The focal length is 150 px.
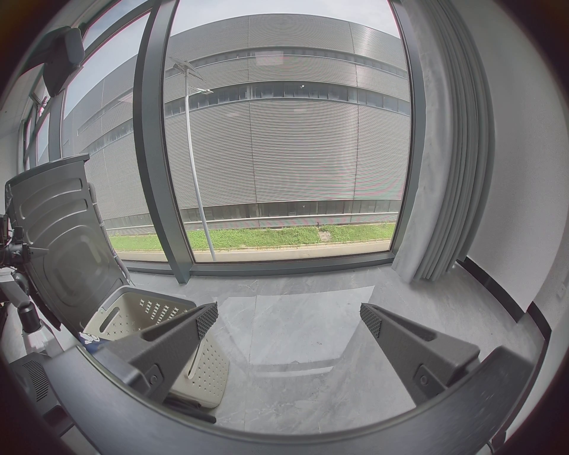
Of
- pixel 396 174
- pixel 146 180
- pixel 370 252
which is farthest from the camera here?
pixel 370 252

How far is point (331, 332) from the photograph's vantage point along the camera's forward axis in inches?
23.10

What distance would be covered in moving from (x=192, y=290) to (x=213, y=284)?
13.7 centimetres

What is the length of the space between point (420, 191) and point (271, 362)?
1.049 metres

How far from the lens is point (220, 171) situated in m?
0.754

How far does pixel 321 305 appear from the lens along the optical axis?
0.728 m

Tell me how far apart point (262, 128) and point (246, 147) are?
0.123 m

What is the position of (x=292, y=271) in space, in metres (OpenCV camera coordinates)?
(0.048, 0.276, 0.947)

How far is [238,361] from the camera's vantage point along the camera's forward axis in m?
0.474

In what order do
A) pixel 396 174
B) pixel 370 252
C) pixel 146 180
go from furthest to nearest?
pixel 370 252
pixel 396 174
pixel 146 180

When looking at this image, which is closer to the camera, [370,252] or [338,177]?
[338,177]

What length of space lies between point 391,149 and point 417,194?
306 millimetres

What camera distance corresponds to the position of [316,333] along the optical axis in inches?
23.25

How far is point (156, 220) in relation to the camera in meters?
0.667

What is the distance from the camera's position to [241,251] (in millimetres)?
971

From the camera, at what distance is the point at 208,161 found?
0.726 metres

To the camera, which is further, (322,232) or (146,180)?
(322,232)

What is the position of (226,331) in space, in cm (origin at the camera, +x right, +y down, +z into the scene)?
(-26.7, 47.5, 59.6)

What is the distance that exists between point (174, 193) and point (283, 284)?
84.1cm

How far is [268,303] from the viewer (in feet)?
2.463

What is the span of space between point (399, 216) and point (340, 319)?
78.5cm

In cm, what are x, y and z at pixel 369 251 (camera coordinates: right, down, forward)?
(62.1, 17.5, 104.0)

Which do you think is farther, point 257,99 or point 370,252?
point 370,252
